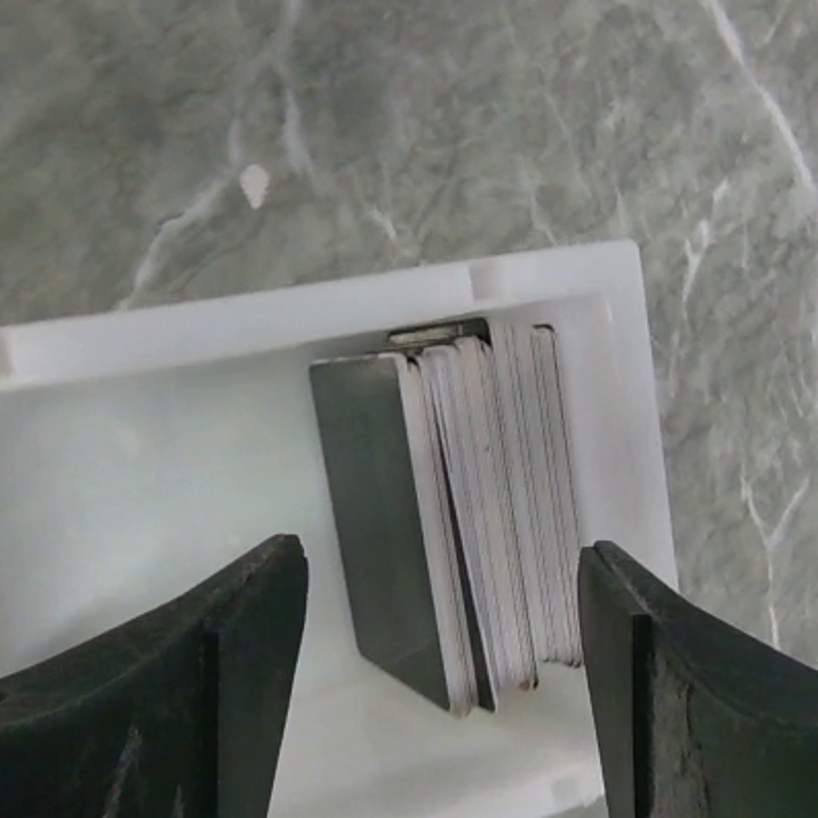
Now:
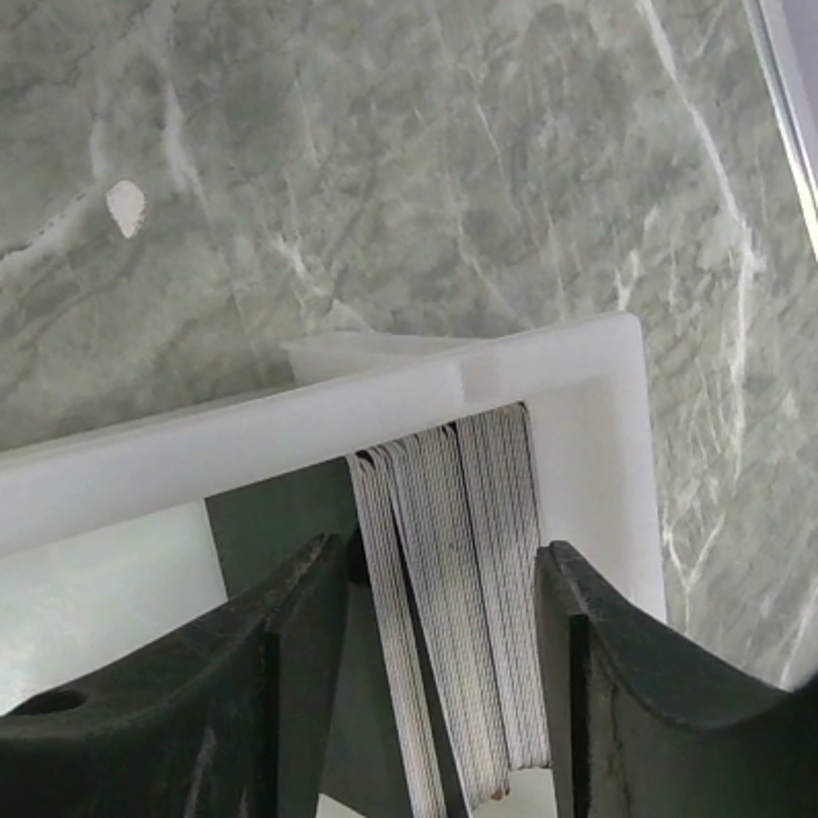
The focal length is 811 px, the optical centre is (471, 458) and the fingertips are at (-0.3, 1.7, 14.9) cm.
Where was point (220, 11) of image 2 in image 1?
[330, 30]
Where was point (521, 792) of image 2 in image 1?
[547, 685]
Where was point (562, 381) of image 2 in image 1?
[563, 292]
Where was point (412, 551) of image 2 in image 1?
[451, 453]
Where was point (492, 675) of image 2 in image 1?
[521, 573]
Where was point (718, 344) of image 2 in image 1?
[797, 310]
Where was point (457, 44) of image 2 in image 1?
[529, 45]
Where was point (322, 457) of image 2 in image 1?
[357, 336]
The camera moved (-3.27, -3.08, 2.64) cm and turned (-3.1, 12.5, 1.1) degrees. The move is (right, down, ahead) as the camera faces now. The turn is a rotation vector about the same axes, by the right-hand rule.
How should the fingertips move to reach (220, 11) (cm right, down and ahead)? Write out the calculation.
Match in image 1: (330, 30)
Lens distortion: small
Without the rotation = (330, 30) rotated by (3.1, -12.5, -1.1) degrees = (120, -55)
Shift in x = 120 - 220 = -100 px
Pixels from centre = 120 - 471 = -351 px
Depth = (focal length * move right - pixels from centre * move ahead) / shift = (811 * (-3.27) - (-351) * 2.64) / (-100) = (-2651.97 - (-926.64)) / (-100) = -1725.33 / (-100) = 17.3 cm
Right of the camera = (x - centre x) * depth / focal length = (220 - 471) * 17.3 / 811 = -5.4 cm
Down from the camera = (y - centre y) * depth / focal length = (11 - 458) * 17.3 / 811 = -9.5 cm
From the fingertips = (right, down, depth) - fingertips = (-5.4, -9.5, 17.3) - (-0.3, 1.7, 14.9) = (-5.1, -11.2, 2.4) cm
If I closed now, would that point be between the fingertips? no
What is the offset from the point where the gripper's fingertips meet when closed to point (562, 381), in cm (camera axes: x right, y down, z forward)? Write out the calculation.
Match in image 1: (563, 292)
Lens distortion: small
Without the rotation = (563, 292) rotated by (3.1, -12.5, -1.1) degrees = (382, 246)
Shift in x = 382 - 562 = -180 px
Pixels from centre = 382 - 471 = -89 px
Depth = (focal length * move right - pixels from centre * move ahead) / shift = (811 * (-3.27) - (-89) * 2.64) / (-180) = (-2651.97 - (-234.96)) / (-180) = -2417.01 / (-180) = 13.4 cm
Right of the camera = (x - centre x) * depth / focal length = (562 - 471) * 13.4 / 811 = 1.5 cm
Down from the camera = (y - centre y) * depth / focal length = (381 - 458) * 13.4 / 811 = -1.3 cm
From the fingertips = (right, down, depth) - fingertips = (1.5, -1.3, 13.4) - (-0.3, 1.7, 14.9) = (1.8, -3.0, -1.5) cm
If I closed now, would that point be between the fingertips? no
